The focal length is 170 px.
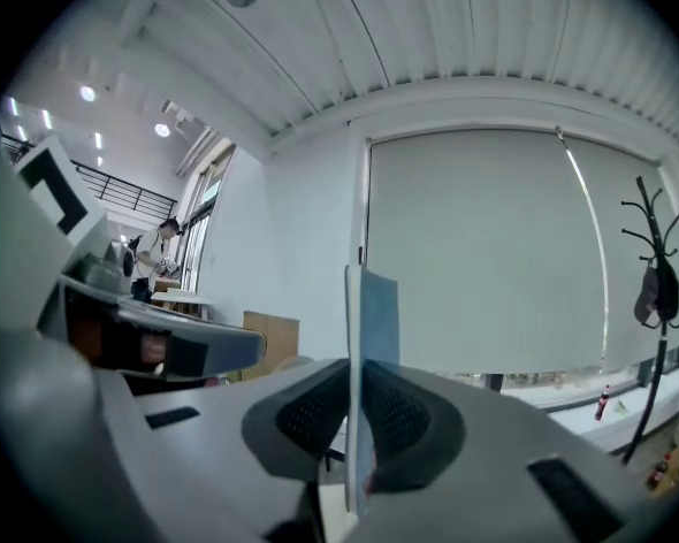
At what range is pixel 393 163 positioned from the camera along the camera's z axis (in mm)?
1251

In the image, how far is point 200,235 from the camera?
3.42 meters

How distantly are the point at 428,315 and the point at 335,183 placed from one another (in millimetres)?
1141

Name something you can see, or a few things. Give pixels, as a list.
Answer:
- book (375,316)

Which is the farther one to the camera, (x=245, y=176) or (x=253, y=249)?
(x=245, y=176)

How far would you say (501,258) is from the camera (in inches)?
30.86

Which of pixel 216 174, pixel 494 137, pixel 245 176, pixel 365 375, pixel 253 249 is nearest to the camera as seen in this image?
pixel 365 375

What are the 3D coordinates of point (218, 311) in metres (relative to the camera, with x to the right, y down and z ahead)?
(-1.395, 0.440, 1.781)

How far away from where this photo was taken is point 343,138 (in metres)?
1.32

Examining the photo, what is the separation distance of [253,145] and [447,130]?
1.90 meters

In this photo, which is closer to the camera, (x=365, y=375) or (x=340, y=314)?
(x=365, y=375)

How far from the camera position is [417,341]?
95.9cm

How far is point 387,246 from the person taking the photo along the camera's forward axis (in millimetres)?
1167

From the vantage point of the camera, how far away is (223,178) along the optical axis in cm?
251.7

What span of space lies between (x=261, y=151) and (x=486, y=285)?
7.931ft

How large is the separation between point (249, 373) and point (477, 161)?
95.63 inches

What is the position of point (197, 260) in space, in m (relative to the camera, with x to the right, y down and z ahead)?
(-3.052, -0.250, 3.242)

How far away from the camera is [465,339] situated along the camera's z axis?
0.82 m
